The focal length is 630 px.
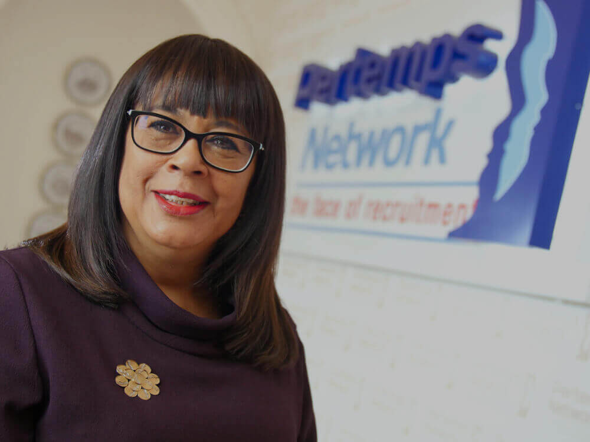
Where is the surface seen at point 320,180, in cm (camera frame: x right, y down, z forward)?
(16, -25, 390)

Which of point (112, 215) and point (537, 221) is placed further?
point (537, 221)

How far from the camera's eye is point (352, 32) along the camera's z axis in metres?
3.99

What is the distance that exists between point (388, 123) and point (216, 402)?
238cm

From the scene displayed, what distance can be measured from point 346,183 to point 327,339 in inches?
35.6

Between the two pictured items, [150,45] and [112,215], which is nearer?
[112,215]

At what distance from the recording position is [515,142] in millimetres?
2676

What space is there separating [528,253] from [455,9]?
1373 mm

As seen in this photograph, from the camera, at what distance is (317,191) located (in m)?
3.90

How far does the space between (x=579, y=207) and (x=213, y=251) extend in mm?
1412

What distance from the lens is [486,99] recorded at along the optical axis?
2.89 meters

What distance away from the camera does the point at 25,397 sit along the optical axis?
1.18 m

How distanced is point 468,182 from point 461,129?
0.91ft

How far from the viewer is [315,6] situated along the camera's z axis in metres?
4.47

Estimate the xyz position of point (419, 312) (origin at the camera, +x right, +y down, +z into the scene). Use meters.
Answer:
(0.60, 0.44, 3.08)

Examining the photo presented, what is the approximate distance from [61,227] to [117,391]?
459mm

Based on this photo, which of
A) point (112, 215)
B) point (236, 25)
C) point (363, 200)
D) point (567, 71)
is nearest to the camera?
point (112, 215)

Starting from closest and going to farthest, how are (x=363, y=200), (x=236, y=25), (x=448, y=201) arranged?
(x=448, y=201)
(x=363, y=200)
(x=236, y=25)

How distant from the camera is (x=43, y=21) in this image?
5242 mm

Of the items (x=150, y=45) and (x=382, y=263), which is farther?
(x=150, y=45)

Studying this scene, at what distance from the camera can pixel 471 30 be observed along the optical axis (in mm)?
2941

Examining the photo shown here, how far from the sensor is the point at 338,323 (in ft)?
11.7

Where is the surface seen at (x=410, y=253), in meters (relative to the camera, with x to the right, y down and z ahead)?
(0.57, 0.16, 3.14)
